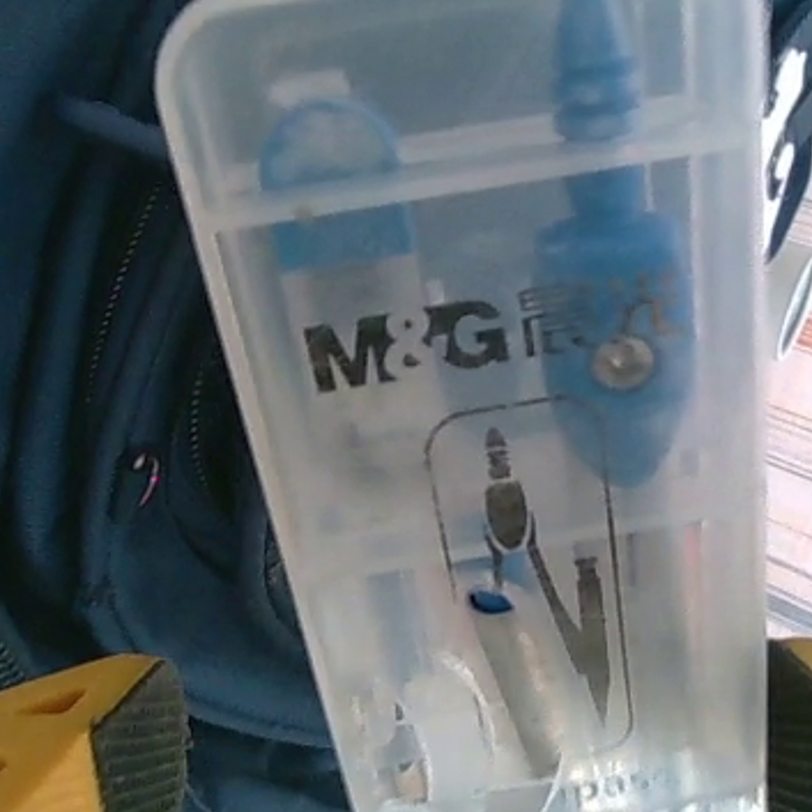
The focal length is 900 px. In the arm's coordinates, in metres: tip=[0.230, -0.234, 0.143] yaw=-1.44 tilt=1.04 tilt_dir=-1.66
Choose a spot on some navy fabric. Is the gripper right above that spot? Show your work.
Navy fabric: at (42, 493)
Going straight down, the gripper lands at: (458, 687)
Gap right in the picture ≈ 0.008 m, after correcting for the viewing angle (in raw pixels, the point is left of the landing spot)
Gap up in the picture ≈ -0.023 m, after correcting for the viewing angle (in raw pixels, the point is above the landing spot)
Picture right, in the arm's axes = (cos(yaw), sin(yaw)) = (cos(-1.44), sin(-1.44)) = (0.130, -0.991)
Picture up, in the arm's axes = (-sin(yaw), cos(yaw)) = (0.991, 0.130)
Move = gap right · picture right + gap up · picture up = 0.008 · (0.130, -0.991) + (-0.023) · (0.991, 0.130) = (-0.022, -0.011) m
Target = tip + move = (0.230, -0.234) + (-0.022, -0.011) = (0.208, -0.245) m
Length of the move = √((-0.022)² + (-0.011)²) = 0.025 m
Lined up (within 0.02 m)? 0.025 ≥ 0.02, so no
